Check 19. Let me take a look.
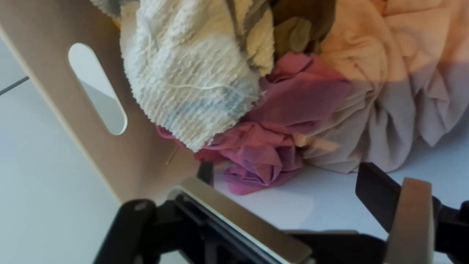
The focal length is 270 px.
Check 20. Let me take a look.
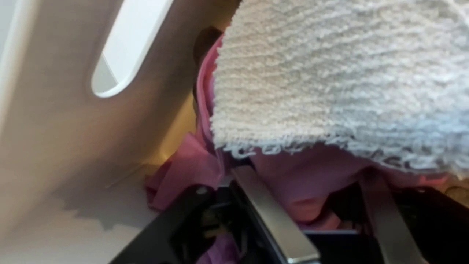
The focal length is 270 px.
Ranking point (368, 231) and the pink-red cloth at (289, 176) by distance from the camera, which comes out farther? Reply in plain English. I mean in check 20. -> It's the pink-red cloth at (289, 176).
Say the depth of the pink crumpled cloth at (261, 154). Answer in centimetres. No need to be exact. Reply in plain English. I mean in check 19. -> Approximately 25 centimetres.
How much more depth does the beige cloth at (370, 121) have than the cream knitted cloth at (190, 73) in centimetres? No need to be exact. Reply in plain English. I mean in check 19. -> The gap is 9 centimetres.
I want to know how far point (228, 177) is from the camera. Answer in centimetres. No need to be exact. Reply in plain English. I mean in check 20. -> That's 13 centimetres.
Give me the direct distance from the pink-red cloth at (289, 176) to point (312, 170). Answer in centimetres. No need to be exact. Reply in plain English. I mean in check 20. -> I get 1 centimetre.
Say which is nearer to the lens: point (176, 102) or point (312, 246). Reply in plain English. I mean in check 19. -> Should be point (312, 246).
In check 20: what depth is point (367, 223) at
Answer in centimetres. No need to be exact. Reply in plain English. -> Looks like 10 centimetres.
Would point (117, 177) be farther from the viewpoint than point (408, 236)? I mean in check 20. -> yes
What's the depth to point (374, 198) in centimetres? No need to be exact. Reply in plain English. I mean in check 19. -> Looks like 14 centimetres.
